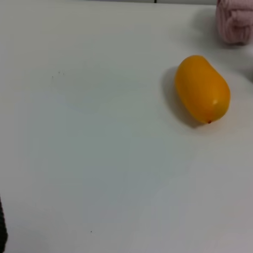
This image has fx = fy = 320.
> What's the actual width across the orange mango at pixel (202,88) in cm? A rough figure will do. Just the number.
6
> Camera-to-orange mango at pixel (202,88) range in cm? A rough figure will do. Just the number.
44
